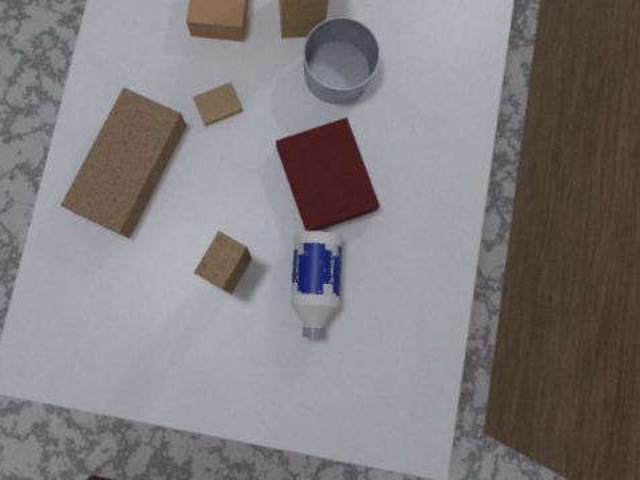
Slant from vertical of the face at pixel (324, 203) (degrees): 90
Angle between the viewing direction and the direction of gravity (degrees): 9
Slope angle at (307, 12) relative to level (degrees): 90
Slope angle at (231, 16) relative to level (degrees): 0
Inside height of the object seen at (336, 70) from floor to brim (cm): 5.7
